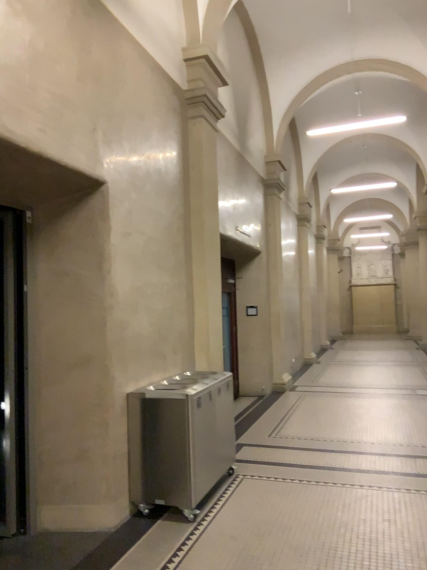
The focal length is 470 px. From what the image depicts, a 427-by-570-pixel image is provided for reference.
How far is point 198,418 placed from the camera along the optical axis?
393 centimetres

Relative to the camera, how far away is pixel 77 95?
350 centimetres

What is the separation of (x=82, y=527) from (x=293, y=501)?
172cm

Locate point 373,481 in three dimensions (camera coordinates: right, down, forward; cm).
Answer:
(148, 185, 435)

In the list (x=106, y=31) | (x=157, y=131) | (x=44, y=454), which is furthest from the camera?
(x=157, y=131)

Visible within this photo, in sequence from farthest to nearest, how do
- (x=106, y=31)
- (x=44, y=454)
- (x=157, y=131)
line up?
(x=157, y=131) → (x=106, y=31) → (x=44, y=454)

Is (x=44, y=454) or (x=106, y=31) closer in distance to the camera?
(x=44, y=454)

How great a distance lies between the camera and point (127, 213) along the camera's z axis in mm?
4137

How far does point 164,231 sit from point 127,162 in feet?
3.03

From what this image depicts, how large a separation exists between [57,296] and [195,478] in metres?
1.85

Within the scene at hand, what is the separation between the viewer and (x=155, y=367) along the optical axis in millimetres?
4562

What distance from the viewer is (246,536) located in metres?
3.45

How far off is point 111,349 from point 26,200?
4.44 ft

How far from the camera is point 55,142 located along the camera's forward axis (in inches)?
127

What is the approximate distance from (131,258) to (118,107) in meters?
1.30

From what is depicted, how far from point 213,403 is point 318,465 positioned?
1.31 meters

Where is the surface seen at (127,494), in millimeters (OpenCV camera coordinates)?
(-697, 1748, 3846)

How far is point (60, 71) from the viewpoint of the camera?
3.30 meters

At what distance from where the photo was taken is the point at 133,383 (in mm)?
4145

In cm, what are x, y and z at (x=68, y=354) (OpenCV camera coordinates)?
(-114, 60, 375)

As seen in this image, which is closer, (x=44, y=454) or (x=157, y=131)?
(x=44, y=454)

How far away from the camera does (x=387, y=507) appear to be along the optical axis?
3.82 metres
